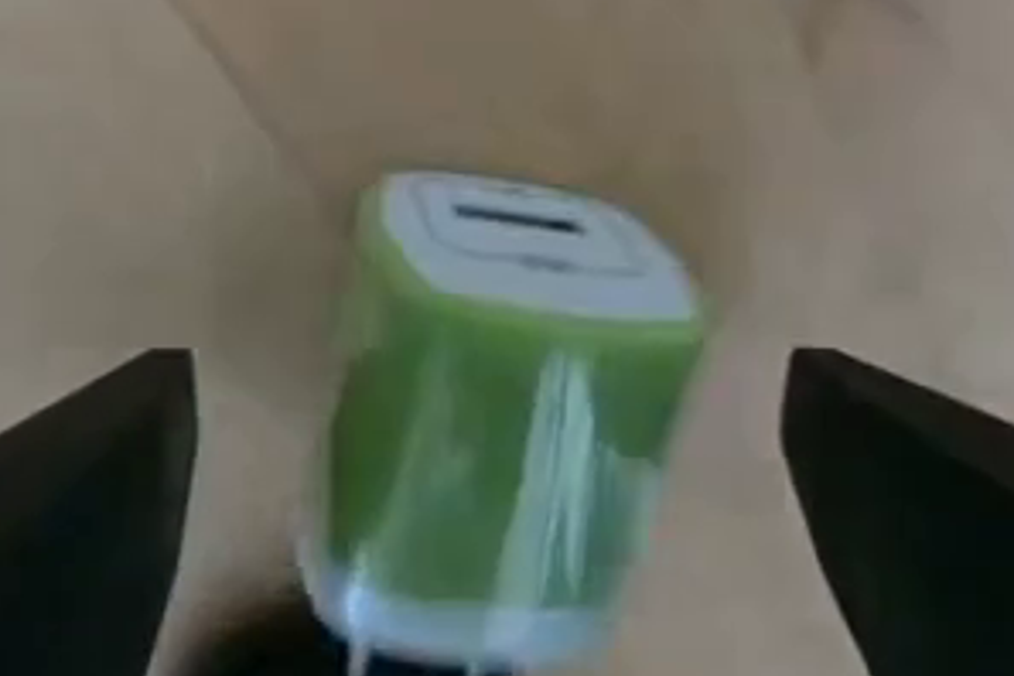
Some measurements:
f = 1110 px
A gripper closing on the green charger block located at 524,305 needs an opening of about 2.9 cm.
The true length of the green charger block located at 524,305, not its pixel size, is 4.5 cm.
